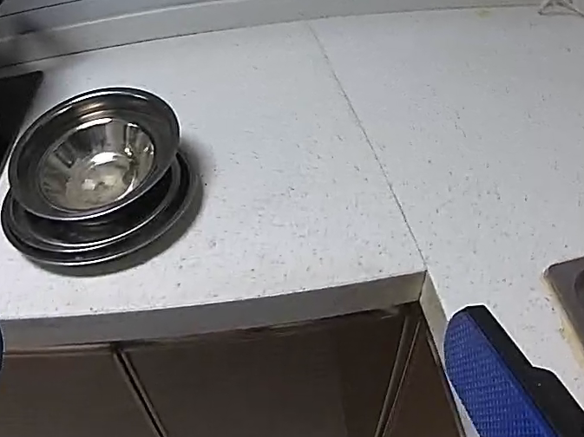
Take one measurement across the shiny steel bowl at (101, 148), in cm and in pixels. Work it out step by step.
Real span ≈ 17.5 cm
Edge pixels: (16, 197), (172, 111)
Span in pixels = √((172 - 16)² + (197 - 111)²) = 178 px
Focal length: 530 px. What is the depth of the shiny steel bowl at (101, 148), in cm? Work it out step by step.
Depth = focal length · real span / span in pixels = 530 · 17.5 / 178 = 52.1 cm
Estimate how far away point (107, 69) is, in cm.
79.0
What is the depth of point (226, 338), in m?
0.457
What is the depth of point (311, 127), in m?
0.598
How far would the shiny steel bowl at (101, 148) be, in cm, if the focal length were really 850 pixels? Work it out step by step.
Depth = focal length · real span / span in pixels = 850 · 17.5 / 178 = 83.6 cm
